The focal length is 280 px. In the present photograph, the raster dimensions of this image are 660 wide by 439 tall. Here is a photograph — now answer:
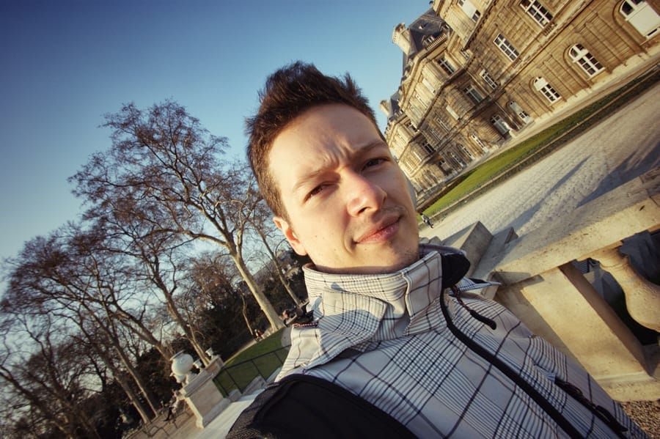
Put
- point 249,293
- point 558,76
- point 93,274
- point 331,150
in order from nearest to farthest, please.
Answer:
point 331,150, point 93,274, point 558,76, point 249,293

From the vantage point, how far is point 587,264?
4.51 metres

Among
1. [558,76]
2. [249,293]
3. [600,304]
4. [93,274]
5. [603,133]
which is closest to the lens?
[600,304]

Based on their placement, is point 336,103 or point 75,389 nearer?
point 336,103

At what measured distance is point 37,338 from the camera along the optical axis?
15.4 metres

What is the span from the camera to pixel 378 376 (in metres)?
1.01

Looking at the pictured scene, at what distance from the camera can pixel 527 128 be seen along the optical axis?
25406 millimetres

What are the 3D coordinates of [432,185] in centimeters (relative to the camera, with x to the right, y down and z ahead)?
(1690, -557, 4569)

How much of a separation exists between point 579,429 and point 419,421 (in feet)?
2.68

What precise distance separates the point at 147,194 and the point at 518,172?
59.4ft

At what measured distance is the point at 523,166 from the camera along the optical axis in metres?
14.8

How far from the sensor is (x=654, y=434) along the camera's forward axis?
7.39 ft

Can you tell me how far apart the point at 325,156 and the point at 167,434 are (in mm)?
13858

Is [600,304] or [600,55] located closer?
[600,304]

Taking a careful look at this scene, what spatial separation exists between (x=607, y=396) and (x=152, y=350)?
96.1 ft

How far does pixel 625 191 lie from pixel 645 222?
35cm

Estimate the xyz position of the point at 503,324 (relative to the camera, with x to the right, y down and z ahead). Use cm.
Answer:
(102, 62, 163)

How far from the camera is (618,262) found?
2.24 m

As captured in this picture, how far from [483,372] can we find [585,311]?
194cm

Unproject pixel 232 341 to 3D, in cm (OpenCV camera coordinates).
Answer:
(-972, 1216, 2745)

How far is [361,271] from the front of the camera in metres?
1.35

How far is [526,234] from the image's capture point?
9.61 feet

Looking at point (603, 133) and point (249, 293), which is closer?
point (603, 133)
